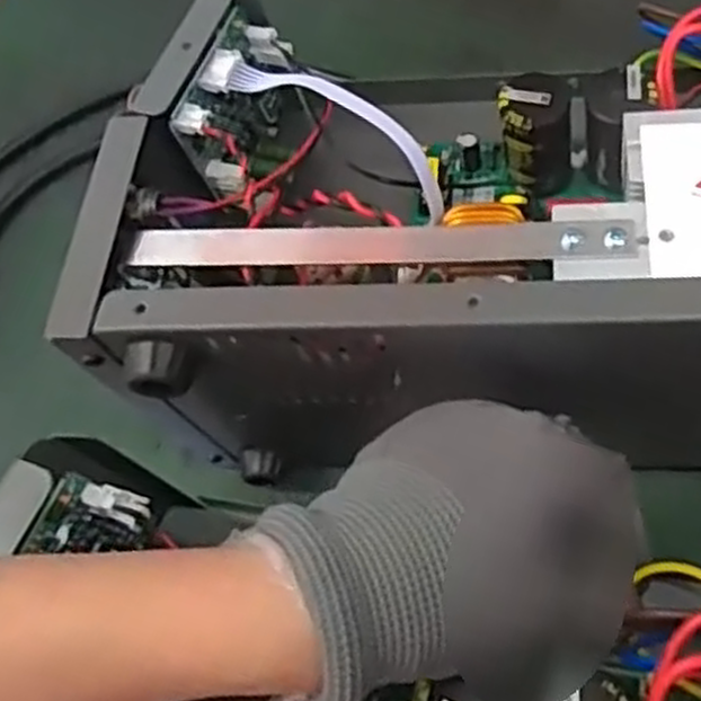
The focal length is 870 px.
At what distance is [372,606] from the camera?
0.239 meters

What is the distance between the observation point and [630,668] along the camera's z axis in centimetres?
26.3

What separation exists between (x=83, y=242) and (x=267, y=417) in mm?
125

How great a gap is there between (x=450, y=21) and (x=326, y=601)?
40.7 centimetres

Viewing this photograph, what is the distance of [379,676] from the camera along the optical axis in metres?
0.238

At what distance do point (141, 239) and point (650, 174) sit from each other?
0.607 ft

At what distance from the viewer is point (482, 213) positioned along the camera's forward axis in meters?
0.326

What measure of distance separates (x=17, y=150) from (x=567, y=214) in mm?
374

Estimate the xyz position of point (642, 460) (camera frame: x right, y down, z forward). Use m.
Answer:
(0.106, 0.040, 0.311)

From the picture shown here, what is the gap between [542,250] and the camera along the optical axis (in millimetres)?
289

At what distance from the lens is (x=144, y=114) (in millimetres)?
335

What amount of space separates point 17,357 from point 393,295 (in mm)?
275

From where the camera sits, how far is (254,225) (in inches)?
12.81

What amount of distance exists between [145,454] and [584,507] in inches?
9.70

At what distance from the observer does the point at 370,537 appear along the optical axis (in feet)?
0.795

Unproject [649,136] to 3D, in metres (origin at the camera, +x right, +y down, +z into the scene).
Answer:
(0.109, -0.077, 0.297)

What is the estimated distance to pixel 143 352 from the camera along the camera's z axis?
0.996 feet

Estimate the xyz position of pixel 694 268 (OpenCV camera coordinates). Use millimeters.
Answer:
(113, -26, 272)
